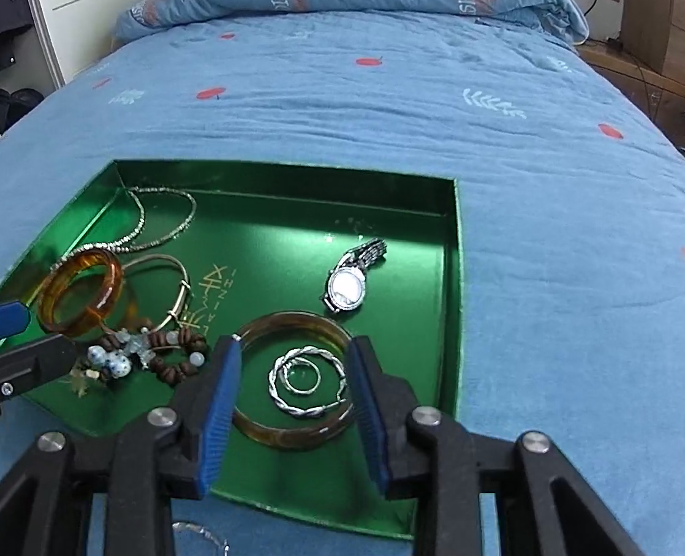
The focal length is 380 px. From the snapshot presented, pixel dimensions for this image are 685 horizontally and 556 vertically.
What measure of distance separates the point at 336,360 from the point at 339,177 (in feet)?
0.439

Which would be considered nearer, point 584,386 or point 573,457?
point 573,457

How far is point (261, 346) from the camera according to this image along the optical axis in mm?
198

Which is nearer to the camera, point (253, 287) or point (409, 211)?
point (253, 287)

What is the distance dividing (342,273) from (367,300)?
0.079 ft

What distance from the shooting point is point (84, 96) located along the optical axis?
55.9cm

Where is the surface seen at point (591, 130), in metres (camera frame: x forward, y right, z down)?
(0.384, 0.333, -0.179)

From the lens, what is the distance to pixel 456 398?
0.477 ft

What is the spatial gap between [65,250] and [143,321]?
12.0cm

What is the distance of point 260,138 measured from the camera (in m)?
0.360

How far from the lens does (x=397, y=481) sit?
69mm

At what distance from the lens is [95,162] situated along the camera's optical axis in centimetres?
35.5

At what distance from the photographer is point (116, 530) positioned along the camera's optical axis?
43 millimetres

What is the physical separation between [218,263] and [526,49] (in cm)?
81.5

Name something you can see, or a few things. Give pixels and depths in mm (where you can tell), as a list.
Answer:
- brown bangle [287, 324]
- watch [348, 284]: 213 mm

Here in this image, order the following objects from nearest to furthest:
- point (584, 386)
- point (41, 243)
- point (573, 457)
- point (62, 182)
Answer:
1. point (573, 457)
2. point (584, 386)
3. point (41, 243)
4. point (62, 182)

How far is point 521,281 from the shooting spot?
0.229 meters

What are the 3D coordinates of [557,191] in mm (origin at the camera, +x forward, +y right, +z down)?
(295, 197, -73)
